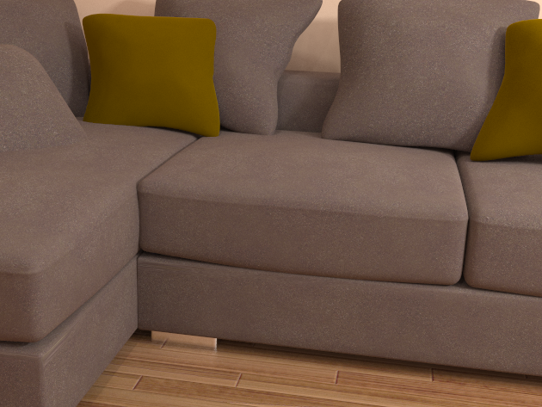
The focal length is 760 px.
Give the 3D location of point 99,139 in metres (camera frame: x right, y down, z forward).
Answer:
(-0.61, -0.23, 2.69)

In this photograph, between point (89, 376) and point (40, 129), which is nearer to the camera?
point (89, 376)

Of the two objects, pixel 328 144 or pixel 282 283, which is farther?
pixel 328 144

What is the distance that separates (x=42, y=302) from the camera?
1772mm

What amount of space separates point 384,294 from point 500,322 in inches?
13.4

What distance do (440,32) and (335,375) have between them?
4.36 feet

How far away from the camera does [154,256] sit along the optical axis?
241cm

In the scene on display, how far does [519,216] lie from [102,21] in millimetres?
1819

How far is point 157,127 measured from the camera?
3032 millimetres

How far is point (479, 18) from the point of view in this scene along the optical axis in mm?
2860

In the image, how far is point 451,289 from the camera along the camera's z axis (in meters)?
2.25

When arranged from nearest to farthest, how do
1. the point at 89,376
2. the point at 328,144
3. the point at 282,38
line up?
the point at 89,376 < the point at 328,144 < the point at 282,38

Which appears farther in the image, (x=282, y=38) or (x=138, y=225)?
(x=282, y=38)

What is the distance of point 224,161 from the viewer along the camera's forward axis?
252 cm

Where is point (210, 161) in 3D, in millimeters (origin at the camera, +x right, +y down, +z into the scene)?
(-201, -140, 2525)

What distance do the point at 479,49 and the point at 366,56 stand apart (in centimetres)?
41

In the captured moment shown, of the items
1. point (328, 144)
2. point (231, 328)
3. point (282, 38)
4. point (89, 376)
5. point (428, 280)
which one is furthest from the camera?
point (282, 38)

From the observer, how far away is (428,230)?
2.19 meters

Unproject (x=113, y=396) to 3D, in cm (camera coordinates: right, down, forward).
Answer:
(-45, 55, 218)

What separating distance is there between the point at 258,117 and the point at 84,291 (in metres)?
1.25

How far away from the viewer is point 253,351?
2.46m

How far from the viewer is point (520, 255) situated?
2167 mm

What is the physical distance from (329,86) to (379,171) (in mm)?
789
